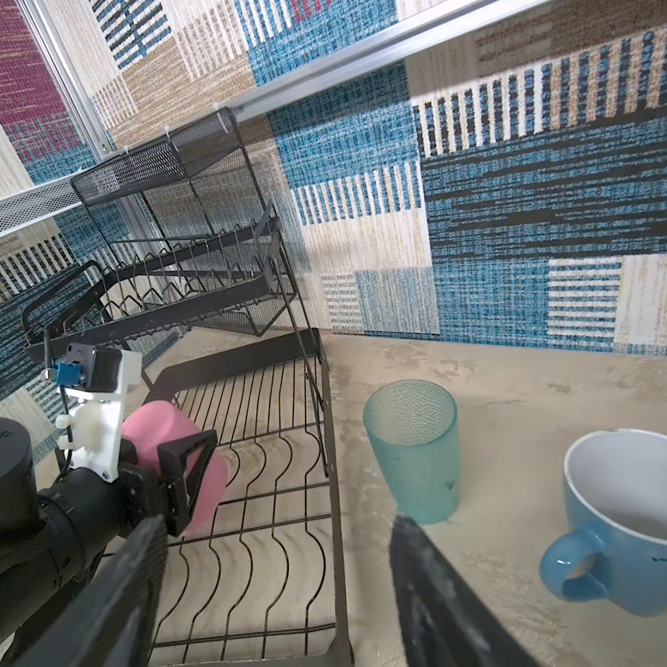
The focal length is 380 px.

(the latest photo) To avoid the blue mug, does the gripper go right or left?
left
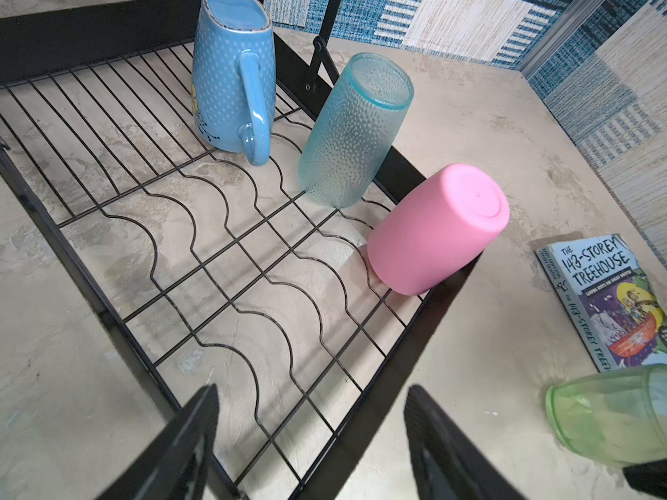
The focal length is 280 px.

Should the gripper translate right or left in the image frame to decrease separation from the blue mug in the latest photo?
left
